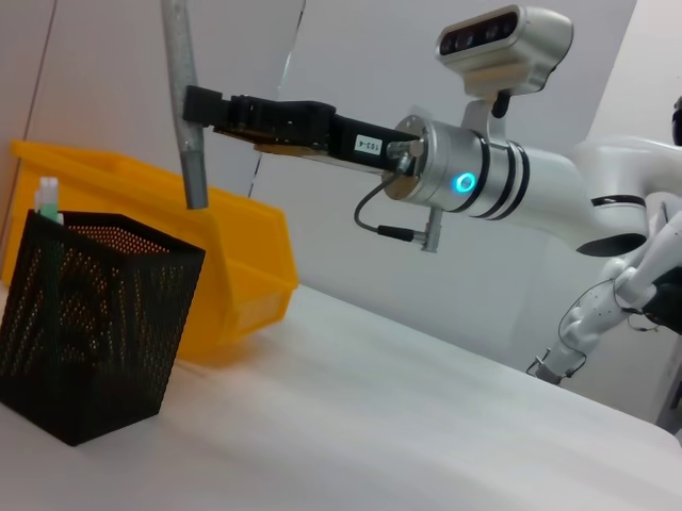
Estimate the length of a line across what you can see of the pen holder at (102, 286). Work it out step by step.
Real span: about 14.0 cm
Edge pixels: (57, 436), (122, 216)
Span in the image = sqrt((122 - 57)^2 + (436 - 216)^2) = 229 px
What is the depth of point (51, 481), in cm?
31.7
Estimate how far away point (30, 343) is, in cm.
35.6
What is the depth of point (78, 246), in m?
0.340
